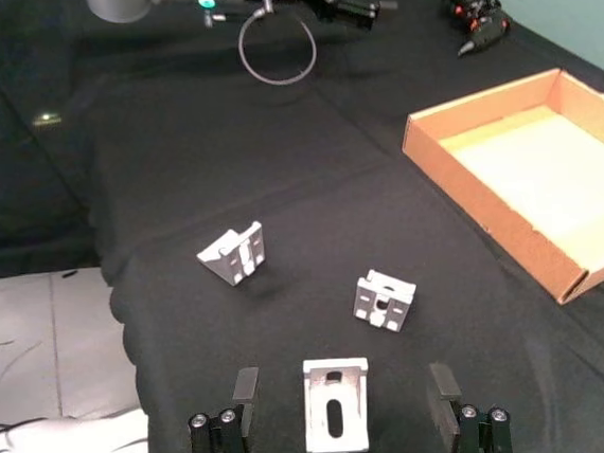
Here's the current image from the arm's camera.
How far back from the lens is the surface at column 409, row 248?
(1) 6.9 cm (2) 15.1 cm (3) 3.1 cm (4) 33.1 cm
4
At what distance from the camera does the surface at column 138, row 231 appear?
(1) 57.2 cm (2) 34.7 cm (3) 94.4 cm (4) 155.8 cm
2
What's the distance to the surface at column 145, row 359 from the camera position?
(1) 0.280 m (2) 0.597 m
1
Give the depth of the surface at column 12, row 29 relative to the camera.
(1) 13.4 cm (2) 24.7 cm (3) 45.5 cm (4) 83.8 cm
4
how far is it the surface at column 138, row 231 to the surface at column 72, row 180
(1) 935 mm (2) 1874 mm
1
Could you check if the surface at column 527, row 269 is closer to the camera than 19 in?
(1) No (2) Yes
2
